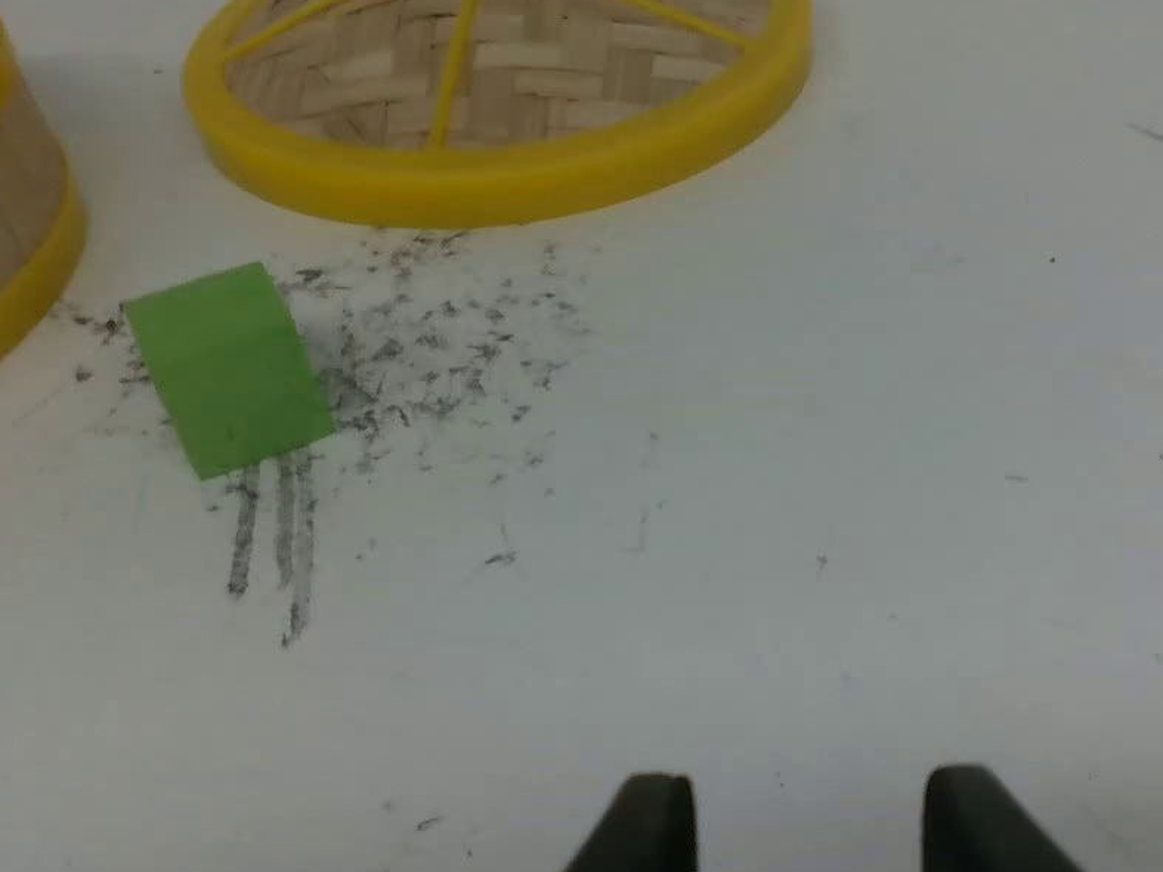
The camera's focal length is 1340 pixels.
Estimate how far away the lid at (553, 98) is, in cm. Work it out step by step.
Real size ≈ 20.5 cm
Edges: (185, 98), (795, 98)
Size in pixels = 795 - 185 = 610 px
Depth = focal length × real size / size in pixels = 1340 × 20.5 / 610 = 45.0 cm
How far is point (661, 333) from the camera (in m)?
0.366
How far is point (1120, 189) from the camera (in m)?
0.404
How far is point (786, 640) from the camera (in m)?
0.283
